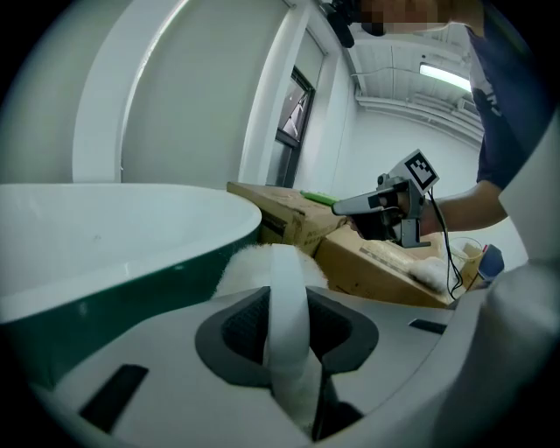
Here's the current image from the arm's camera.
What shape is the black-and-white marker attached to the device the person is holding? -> Square
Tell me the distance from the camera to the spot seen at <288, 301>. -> 84 mm.
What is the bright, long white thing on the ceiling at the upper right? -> It is a ceiling light.
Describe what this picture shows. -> A wide-angle view from a gripper shows a large white-rimmed tub with a green side, some cardboard boxes, and a person on the right holding a gripper-like device in a white room.
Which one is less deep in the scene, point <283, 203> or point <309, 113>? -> Point <283, 203>.
